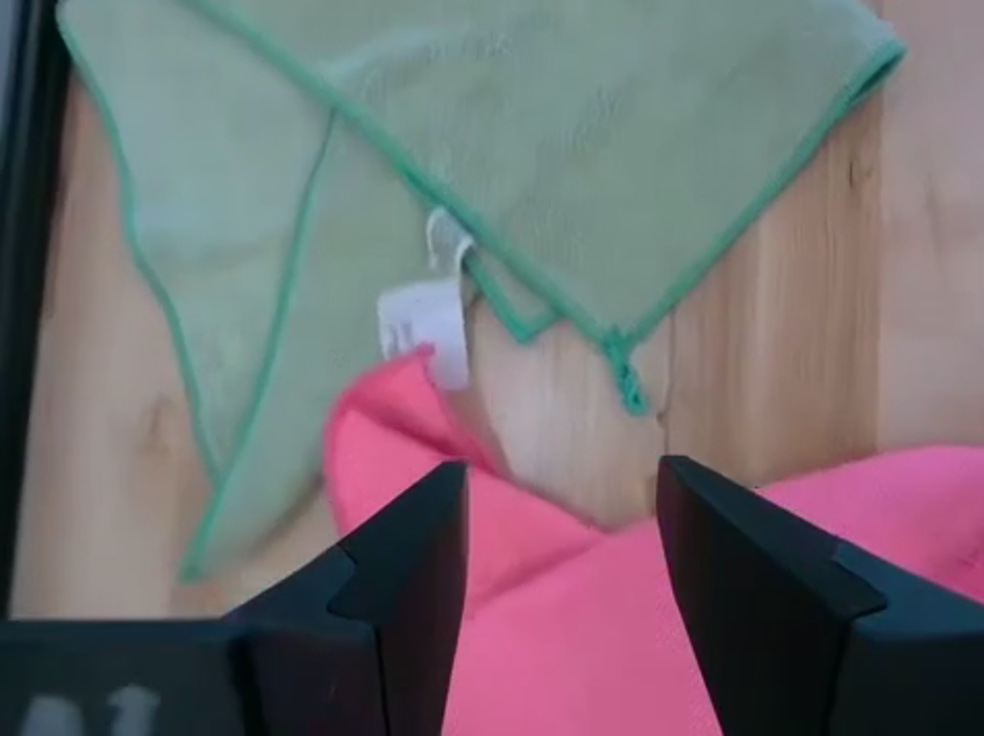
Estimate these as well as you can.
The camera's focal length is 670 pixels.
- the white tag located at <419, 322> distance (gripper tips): 18.4 cm
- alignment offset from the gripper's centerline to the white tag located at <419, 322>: 4.4 cm to the left, 2.2 cm down
